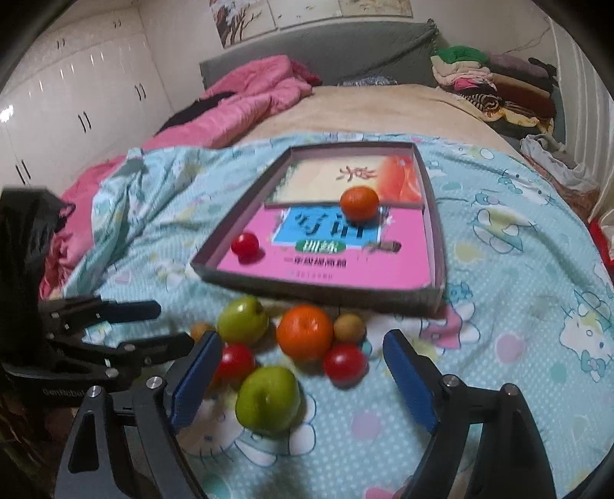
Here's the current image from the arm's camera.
Estimate depth: the spot at pixel (x=160, y=153).
=> 44.9cm.
Is the distance from the camera to the spot at pixel (x=420, y=412) smaller than the distance from the camera to the spot at pixel (x=248, y=331)? Reply YES or NO.
=> YES.
the depth at the spot at pixel (x=187, y=111)?
=> 114.8cm.
